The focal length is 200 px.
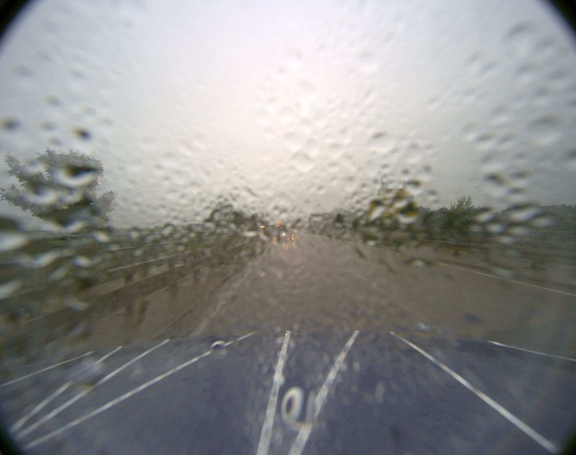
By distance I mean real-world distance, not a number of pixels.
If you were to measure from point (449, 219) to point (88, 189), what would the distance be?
27763 millimetres

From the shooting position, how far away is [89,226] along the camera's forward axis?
1056 cm

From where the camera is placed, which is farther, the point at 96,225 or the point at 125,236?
the point at 125,236

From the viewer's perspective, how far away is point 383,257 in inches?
417

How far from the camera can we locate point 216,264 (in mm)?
7019

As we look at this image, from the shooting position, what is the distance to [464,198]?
18161mm

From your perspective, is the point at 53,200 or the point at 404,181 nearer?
the point at 53,200

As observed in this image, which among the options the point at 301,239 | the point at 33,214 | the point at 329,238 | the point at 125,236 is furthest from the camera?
the point at 301,239

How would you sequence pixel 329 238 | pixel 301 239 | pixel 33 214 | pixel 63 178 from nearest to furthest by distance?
1. pixel 63 178
2. pixel 33 214
3. pixel 329 238
4. pixel 301 239

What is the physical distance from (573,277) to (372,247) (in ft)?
31.3

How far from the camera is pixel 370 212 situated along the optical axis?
56.5 ft

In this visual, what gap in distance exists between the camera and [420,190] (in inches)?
636

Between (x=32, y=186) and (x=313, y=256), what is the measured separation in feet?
43.8

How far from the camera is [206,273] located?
23.7ft

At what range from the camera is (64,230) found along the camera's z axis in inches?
410

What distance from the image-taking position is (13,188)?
9.82 metres

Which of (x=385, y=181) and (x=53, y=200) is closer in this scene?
(x=53, y=200)

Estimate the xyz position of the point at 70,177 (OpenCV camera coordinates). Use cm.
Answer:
(-1145, -275, 1057)

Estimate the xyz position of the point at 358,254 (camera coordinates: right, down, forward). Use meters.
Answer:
(4.03, 1.45, 11.81)

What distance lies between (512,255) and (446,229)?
14550 mm

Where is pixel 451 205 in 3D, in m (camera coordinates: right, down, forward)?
(14.67, -2.19, 18.22)

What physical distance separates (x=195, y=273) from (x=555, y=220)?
17298 mm

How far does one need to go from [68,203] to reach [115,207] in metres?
1.82
